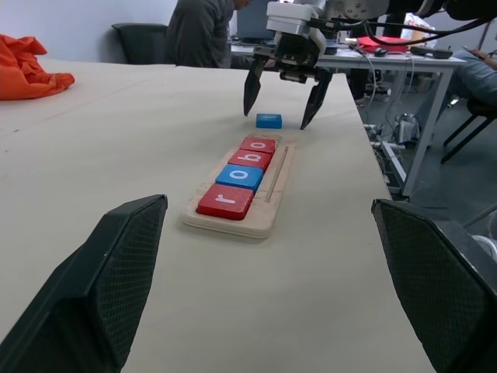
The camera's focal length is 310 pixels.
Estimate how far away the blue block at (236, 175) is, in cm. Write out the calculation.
Real size ≈ 3.1 cm
Endpoints: (221, 172), (260, 181)
Apparent size = √((260 − 221)² + (181 − 172)²) = 40 px
Distance = focal length × real size ÷ apparent size = 310 × 3.1 ÷ 40 = 24.0 cm
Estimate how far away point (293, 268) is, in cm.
15.8
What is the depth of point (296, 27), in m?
0.310
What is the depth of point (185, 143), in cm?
31.0
